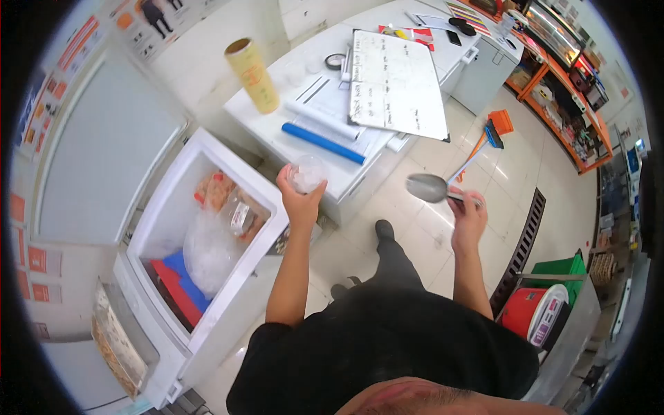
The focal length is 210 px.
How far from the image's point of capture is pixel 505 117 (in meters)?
1.418

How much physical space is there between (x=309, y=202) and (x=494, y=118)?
208.1cm

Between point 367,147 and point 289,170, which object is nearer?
point 289,170

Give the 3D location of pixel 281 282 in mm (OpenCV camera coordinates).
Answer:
(-112, 162, 416)

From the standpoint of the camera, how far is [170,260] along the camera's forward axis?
3.133 ft

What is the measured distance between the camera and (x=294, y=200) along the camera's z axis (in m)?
0.437

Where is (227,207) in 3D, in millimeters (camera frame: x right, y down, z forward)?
(-525, 9, 942)

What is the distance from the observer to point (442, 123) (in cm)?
68.9

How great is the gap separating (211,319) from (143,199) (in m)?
0.738

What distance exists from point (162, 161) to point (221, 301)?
713 mm

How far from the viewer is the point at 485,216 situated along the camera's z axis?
0.368 meters

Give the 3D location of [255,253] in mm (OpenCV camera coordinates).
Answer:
(-279, 171, 696)

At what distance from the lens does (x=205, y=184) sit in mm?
969

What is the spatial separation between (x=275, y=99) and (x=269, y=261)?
0.600 meters

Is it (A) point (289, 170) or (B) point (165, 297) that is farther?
(B) point (165, 297)

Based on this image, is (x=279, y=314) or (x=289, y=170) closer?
(x=279, y=314)

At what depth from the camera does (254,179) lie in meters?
0.760

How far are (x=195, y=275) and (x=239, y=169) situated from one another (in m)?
0.648

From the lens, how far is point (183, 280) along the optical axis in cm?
95.5

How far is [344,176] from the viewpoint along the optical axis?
2.118ft

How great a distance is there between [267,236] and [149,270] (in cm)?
81.2

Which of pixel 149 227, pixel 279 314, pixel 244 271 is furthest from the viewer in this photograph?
pixel 149 227

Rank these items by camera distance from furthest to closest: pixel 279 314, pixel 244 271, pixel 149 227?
1. pixel 149 227
2. pixel 244 271
3. pixel 279 314
